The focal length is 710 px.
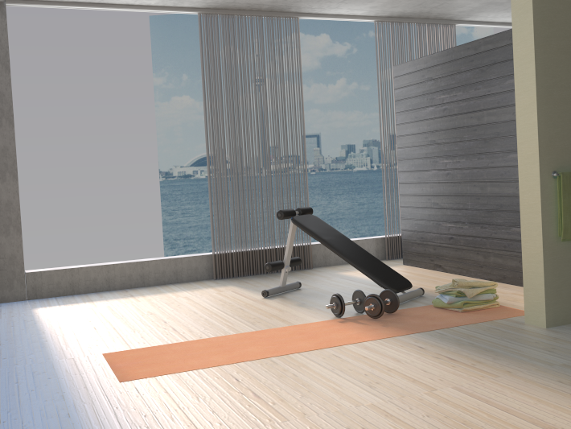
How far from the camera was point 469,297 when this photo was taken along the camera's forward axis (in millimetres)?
4981

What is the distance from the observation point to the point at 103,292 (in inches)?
277

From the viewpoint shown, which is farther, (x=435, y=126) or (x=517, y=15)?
(x=435, y=126)

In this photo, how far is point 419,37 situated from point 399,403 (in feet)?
19.5

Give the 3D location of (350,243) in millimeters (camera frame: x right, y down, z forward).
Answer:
(543, 243, 5958)

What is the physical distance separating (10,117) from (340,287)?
3.43 metres

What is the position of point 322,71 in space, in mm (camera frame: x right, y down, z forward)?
(1938, -7400, 36680)

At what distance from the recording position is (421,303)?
17.9 feet

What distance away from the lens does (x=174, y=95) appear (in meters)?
38.0

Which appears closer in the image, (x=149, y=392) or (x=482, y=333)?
(x=149, y=392)

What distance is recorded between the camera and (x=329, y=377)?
12.0 feet

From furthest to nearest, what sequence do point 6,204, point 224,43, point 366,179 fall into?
point 366,179 → point 224,43 → point 6,204

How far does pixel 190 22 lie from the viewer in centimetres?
3758

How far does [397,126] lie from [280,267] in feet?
7.62

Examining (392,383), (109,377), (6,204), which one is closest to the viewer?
(392,383)

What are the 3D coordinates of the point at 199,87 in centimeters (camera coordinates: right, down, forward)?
(-453, -669, 3774)

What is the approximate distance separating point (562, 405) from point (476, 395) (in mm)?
378

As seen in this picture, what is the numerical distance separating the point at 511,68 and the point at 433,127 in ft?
4.14

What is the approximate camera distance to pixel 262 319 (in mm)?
5247

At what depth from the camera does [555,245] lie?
4381mm

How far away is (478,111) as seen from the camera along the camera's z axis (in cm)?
625

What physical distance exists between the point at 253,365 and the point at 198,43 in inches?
1389

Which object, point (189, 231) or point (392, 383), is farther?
point (189, 231)
